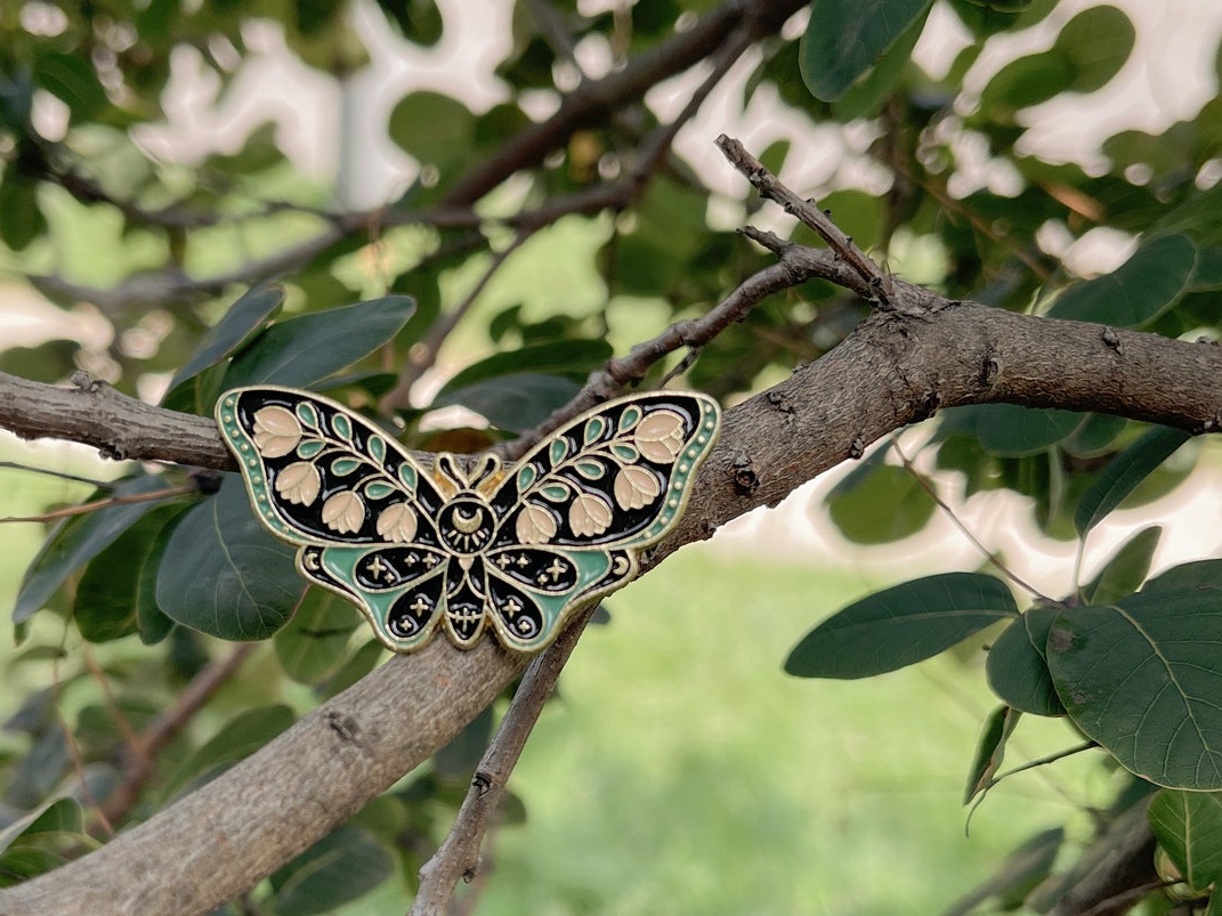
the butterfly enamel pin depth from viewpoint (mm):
245
